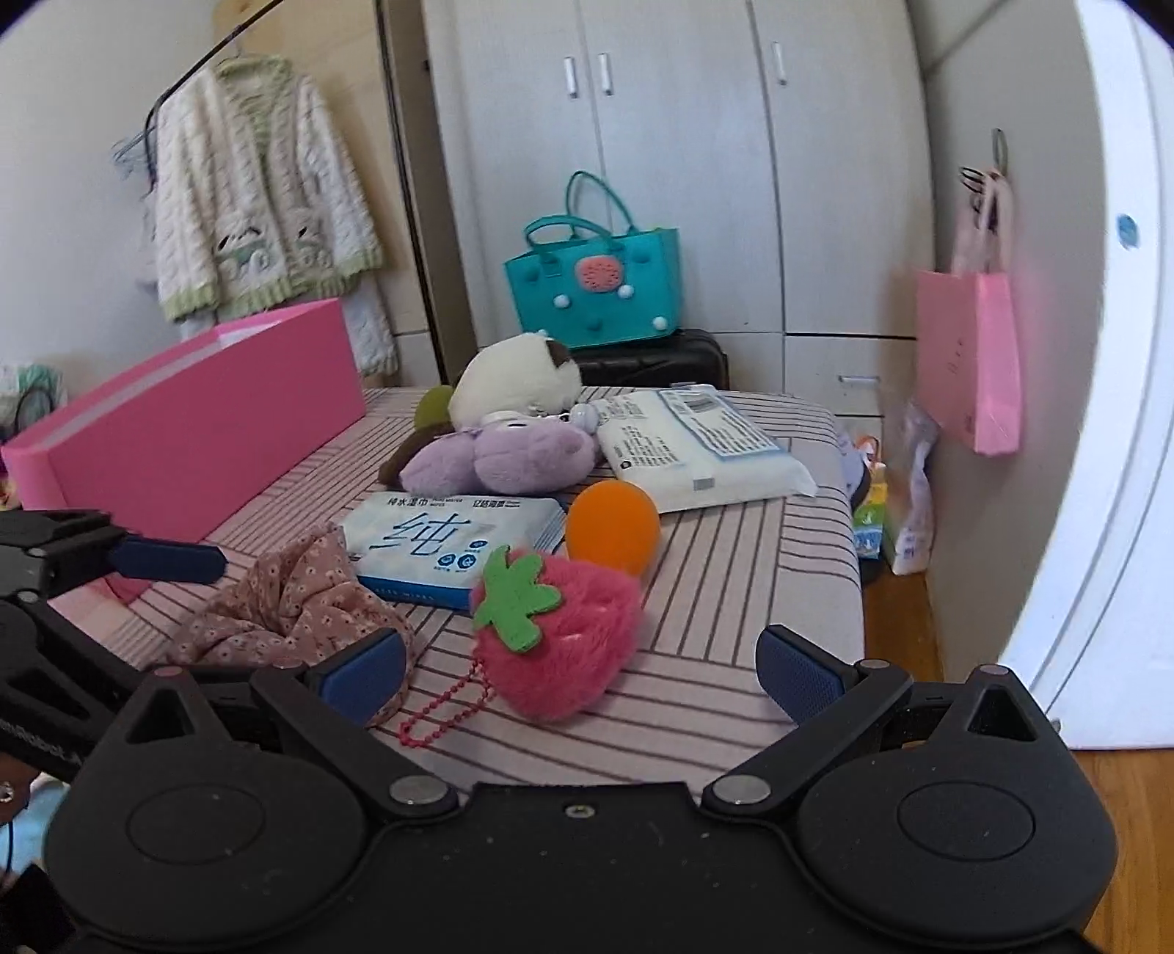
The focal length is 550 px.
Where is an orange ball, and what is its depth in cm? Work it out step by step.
Pixel: (613, 530)
Edge pixels: (568, 508), (660, 544)
Size in pixels = sqrt((660 - 568)^2 + (544 - 508)^2) = 99 px
Real size: about 4.1 cm
Distance from the camera = focal length * real size / size in pixels = 550 * 4.1 / 99 = 22.8 cm
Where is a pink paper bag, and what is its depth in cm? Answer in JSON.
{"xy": [969, 353], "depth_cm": 63.3}
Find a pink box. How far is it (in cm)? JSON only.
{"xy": [191, 431], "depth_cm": 29.3}
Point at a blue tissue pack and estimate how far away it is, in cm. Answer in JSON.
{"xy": [446, 539], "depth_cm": 25.0}
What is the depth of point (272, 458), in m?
0.368
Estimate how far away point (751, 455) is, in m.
0.269
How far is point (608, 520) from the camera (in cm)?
21.9
